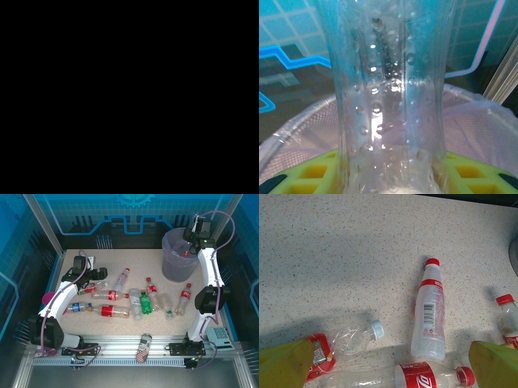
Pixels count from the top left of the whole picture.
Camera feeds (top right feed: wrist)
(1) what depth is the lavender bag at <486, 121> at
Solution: Approximately 0.151 meters
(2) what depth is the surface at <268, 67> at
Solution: Approximately 0.284 meters
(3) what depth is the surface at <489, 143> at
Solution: Approximately 0.149 meters
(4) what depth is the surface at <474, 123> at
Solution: Approximately 0.161 meters
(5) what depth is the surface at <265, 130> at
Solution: Approximately 0.435 meters
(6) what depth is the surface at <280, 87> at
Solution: Approximately 0.324 meters
